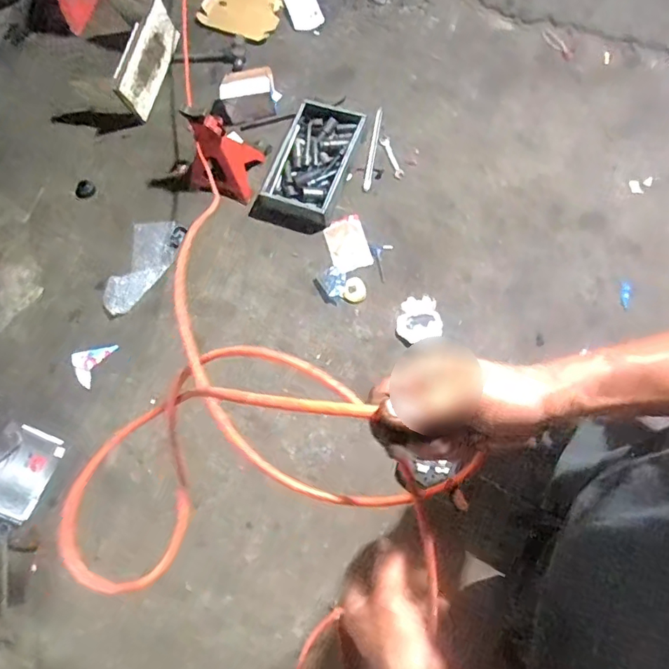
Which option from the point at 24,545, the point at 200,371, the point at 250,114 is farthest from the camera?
the point at 250,114

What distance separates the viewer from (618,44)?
5.095ft

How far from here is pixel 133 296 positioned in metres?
1.47

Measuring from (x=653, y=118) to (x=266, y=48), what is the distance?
1.17 meters

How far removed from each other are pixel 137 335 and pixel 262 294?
0.38m

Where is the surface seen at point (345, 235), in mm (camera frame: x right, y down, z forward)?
(31, -280, 1474)

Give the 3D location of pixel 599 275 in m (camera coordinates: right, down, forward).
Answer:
(0.749, -0.168, 1.469)

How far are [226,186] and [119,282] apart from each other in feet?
1.34

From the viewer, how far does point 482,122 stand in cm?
155.9

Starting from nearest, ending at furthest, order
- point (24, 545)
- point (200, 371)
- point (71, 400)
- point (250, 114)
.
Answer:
point (200, 371)
point (24, 545)
point (71, 400)
point (250, 114)

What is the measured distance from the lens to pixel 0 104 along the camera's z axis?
1.38 m

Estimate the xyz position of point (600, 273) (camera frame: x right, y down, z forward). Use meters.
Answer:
(0.754, -0.174, 1.471)

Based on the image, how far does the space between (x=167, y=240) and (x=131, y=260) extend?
0.389 ft

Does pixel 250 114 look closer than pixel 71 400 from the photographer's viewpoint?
No

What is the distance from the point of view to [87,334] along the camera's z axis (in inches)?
56.23

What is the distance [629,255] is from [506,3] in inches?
32.65

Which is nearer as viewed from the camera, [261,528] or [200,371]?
[200,371]

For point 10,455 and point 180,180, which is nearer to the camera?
point 10,455

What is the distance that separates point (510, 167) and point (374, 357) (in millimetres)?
714

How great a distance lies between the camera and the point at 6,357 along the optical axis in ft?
4.46

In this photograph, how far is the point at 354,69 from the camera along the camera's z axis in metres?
1.66

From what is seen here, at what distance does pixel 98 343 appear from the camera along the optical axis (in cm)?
143.6

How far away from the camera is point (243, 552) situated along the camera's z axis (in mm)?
1287
